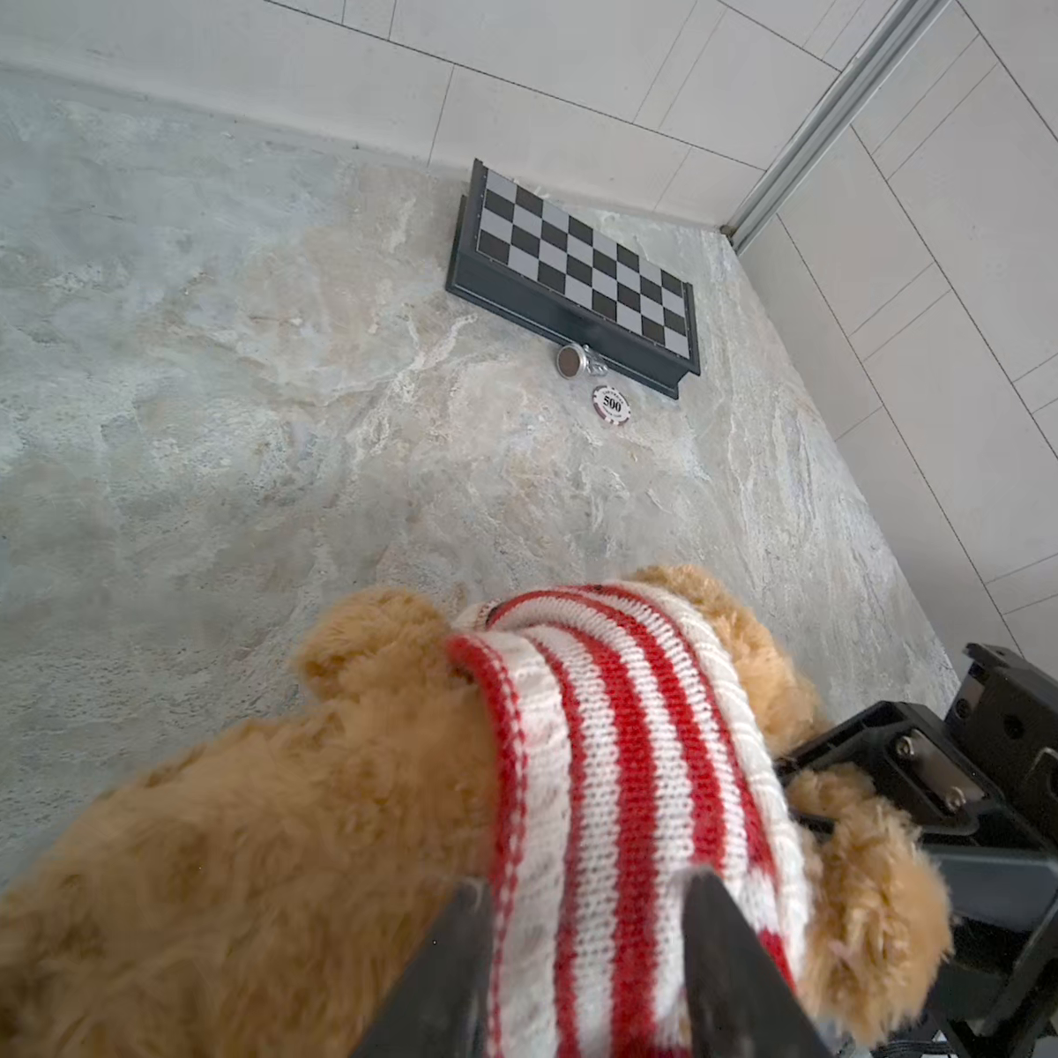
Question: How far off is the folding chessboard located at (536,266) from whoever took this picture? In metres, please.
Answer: Its depth is about 0.522 m.

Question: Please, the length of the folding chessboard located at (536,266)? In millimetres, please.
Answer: around 249 mm

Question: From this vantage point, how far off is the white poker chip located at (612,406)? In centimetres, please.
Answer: It's roughly 55.4 cm from the lens.

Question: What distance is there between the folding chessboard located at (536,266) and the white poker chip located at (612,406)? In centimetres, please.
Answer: About 13.2 cm.

